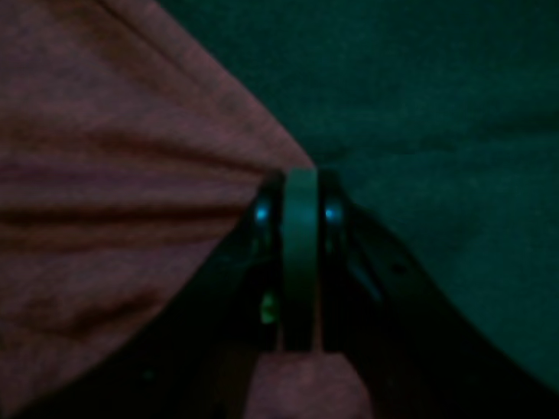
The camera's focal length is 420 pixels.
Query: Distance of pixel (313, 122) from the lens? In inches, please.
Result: about 4.9 inches
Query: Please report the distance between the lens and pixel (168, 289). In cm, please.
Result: about 11.8 centimetres
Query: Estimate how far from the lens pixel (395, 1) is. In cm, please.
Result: about 12.4 centimetres
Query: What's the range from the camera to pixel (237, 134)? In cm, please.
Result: about 12.4 centimetres
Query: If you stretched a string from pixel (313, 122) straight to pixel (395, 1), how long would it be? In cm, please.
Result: about 4.2 centimetres
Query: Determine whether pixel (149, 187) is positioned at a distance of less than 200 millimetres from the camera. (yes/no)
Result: yes
